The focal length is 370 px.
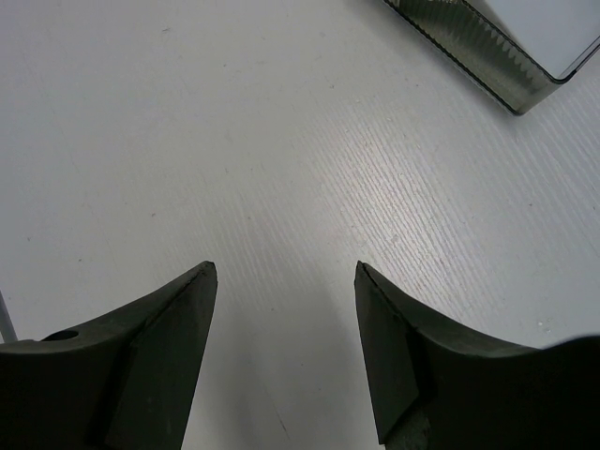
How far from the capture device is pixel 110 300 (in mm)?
264

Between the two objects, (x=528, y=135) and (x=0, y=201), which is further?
(x=0, y=201)

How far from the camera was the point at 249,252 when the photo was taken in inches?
10.02

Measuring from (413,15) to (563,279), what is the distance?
0.200 metres

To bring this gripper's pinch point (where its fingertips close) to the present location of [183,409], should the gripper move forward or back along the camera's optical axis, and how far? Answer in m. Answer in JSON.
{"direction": "back", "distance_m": 0.039}

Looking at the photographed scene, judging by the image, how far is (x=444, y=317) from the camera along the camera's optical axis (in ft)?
0.303

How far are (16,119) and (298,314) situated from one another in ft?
0.891

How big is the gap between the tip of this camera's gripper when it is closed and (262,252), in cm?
10.6

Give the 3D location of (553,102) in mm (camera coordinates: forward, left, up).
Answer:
(240, -168, 85)

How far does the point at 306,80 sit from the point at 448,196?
0.422ft

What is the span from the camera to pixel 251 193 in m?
0.259

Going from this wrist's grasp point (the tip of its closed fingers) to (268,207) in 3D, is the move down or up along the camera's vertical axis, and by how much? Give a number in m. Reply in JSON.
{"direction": "up", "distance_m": 0.033}

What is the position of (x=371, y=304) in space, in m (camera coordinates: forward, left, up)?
(0.119, -0.023, -0.024)

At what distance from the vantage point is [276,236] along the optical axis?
25.4 cm

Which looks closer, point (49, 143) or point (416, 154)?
point (416, 154)

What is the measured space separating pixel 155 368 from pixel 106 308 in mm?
205

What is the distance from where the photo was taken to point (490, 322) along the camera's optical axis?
230mm

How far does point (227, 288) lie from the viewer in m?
0.254

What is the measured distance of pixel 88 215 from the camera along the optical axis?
0.273m

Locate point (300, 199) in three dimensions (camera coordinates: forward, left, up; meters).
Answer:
(0.254, 0.000, 0.022)

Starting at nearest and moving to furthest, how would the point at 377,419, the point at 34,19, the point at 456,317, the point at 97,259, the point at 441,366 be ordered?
the point at 441,366
the point at 377,419
the point at 456,317
the point at 97,259
the point at 34,19

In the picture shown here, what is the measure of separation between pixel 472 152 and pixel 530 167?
0.037m

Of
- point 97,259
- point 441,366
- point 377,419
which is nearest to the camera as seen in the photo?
point 441,366

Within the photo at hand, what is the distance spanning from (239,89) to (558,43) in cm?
20.8

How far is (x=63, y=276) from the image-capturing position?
0.270 m

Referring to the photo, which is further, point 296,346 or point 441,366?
point 296,346

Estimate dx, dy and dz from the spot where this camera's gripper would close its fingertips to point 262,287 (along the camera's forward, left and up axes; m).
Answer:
(0.102, 0.020, -0.022)
